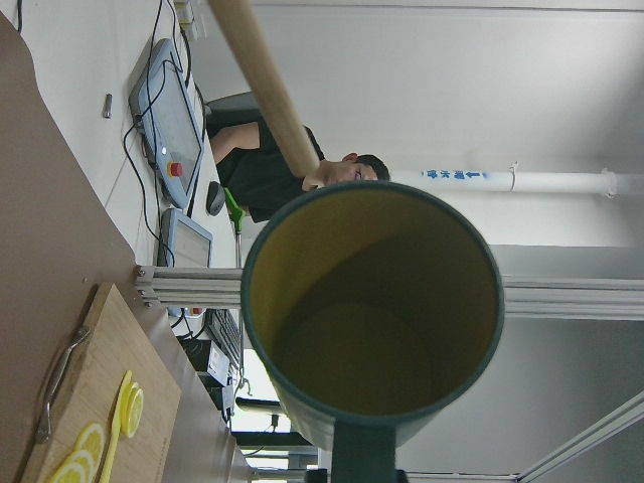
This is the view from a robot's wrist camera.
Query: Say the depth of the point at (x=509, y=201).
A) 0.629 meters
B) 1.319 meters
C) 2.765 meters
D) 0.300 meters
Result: C
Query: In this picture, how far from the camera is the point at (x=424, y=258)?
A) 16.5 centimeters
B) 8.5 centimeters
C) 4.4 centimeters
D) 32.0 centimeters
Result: A
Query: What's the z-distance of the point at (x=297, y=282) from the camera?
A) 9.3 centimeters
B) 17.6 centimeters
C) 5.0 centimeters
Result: B
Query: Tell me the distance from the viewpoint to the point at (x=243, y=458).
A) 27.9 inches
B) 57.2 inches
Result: B
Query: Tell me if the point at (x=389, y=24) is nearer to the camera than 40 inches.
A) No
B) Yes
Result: A
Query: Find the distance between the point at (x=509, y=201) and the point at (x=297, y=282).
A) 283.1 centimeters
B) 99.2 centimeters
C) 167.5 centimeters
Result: A
